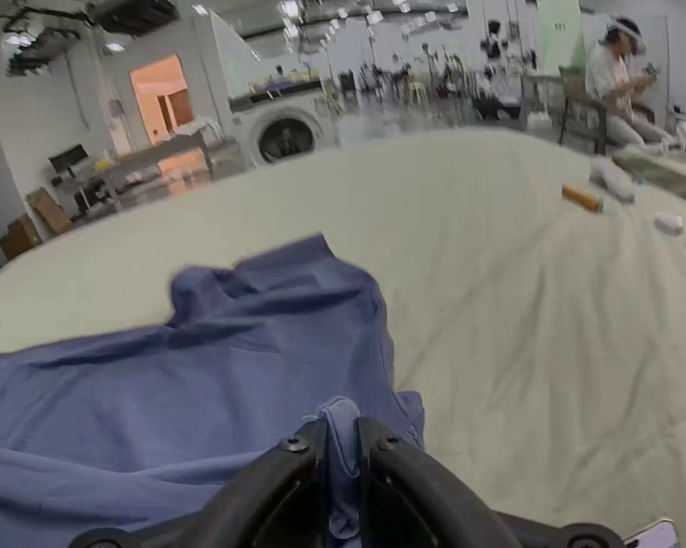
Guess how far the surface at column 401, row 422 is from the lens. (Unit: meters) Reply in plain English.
The surface at column 401, row 422 appears at a camera distance of 0.173 metres.
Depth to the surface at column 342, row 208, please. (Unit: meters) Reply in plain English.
Measured from the camera, the surface at column 342, row 208 is 0.502 metres away.
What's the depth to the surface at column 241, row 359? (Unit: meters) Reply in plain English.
The estimated depth of the surface at column 241, row 359 from the camera is 0.244 metres.
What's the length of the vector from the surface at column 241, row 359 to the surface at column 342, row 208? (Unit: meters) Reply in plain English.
Straight-line distance, the surface at column 241, row 359 to the surface at column 342, row 208: 0.321 metres.
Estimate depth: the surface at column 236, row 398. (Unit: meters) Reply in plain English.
The surface at column 236, row 398 appears at a camera distance of 0.216 metres.
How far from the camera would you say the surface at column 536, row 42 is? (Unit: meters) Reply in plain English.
Measured from the camera, the surface at column 536, row 42 is 4.691 metres away.
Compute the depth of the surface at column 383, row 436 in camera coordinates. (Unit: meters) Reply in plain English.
The camera is separated from the surface at column 383, row 436 by 0.086 metres.
